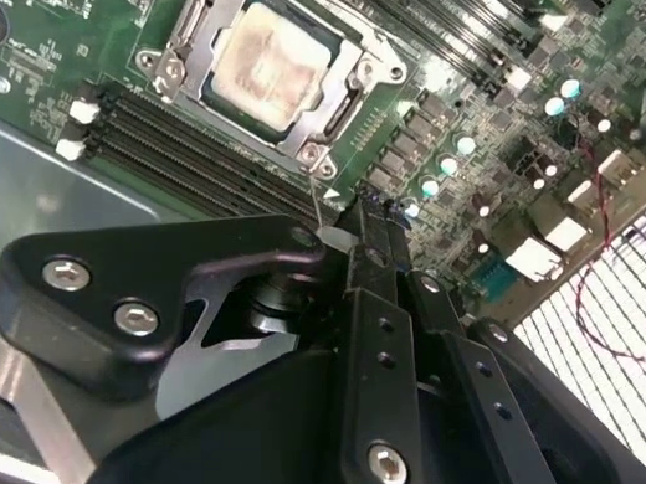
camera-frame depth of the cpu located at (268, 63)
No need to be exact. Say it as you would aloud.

two hundred eight millimetres

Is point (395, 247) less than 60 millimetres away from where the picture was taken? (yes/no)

no

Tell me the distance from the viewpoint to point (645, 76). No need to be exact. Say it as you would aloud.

two hundred eleven millimetres

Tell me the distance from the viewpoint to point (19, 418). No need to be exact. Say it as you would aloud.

seventy-six millimetres

